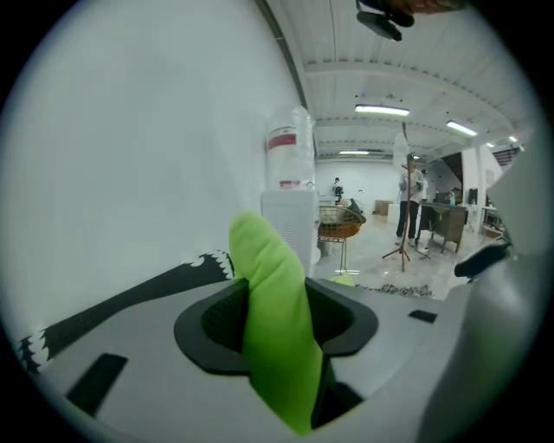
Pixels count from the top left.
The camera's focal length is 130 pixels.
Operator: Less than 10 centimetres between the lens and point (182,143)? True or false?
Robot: false
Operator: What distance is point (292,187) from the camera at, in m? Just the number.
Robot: 0.665
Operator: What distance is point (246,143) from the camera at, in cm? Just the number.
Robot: 54.7
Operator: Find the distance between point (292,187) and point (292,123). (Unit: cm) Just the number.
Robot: 35.3
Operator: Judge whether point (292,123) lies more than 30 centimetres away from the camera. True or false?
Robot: true
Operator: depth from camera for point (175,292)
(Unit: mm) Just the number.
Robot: 210
